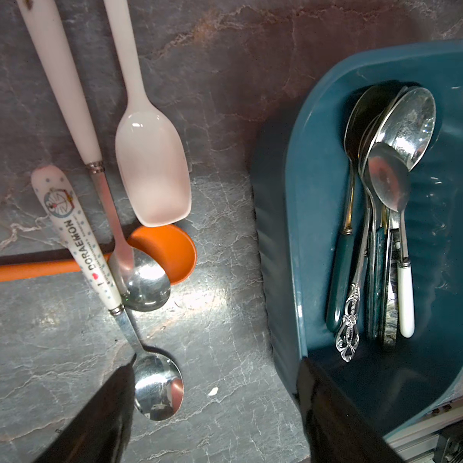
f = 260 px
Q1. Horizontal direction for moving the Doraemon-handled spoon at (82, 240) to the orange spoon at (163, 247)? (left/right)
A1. right

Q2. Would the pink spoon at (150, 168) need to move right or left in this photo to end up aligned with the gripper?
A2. right

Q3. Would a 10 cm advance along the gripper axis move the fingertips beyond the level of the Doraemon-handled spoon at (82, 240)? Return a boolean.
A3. true

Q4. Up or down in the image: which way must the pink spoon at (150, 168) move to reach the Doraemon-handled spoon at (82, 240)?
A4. down

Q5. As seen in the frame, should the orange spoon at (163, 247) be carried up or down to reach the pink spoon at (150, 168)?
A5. up

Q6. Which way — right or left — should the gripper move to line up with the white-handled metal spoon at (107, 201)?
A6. left

